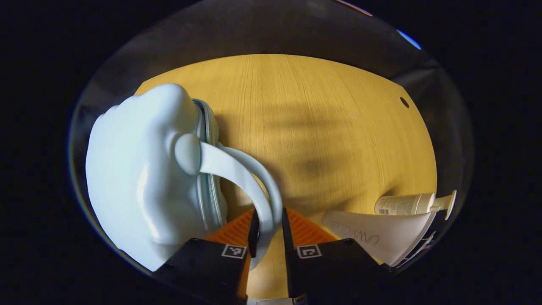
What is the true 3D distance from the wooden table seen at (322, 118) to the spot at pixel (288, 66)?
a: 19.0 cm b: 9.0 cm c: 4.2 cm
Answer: a
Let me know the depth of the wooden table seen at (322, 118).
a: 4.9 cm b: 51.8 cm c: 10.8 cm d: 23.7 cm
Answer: d
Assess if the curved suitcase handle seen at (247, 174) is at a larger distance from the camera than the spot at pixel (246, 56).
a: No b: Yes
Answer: a
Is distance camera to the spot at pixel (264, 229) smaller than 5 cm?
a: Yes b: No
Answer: b
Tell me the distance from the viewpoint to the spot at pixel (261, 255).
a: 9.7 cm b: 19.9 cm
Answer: a
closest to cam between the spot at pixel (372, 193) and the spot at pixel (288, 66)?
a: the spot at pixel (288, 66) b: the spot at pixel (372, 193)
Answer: b
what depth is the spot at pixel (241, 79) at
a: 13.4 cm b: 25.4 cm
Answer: b
